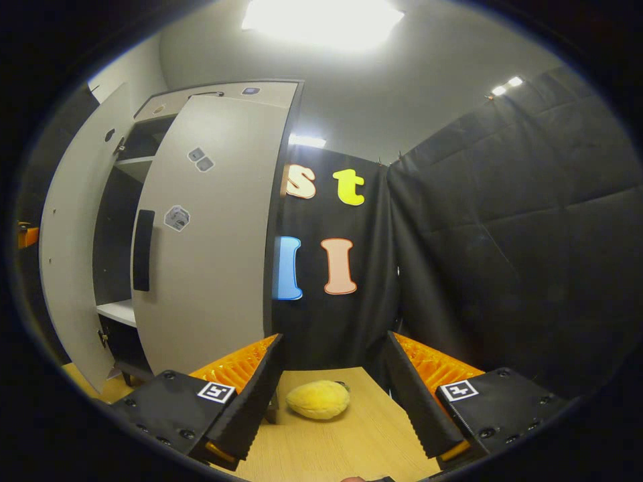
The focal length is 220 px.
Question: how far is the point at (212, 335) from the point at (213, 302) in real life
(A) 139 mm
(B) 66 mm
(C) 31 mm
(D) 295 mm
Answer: B

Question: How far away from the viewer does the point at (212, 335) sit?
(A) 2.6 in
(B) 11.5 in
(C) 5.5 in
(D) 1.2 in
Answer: B

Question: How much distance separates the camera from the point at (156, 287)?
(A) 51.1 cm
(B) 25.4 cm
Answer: B

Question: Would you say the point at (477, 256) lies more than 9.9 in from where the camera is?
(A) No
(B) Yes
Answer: B

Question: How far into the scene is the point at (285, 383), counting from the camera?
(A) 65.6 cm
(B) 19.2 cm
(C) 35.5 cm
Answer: A

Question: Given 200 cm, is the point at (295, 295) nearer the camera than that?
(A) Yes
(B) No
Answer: A

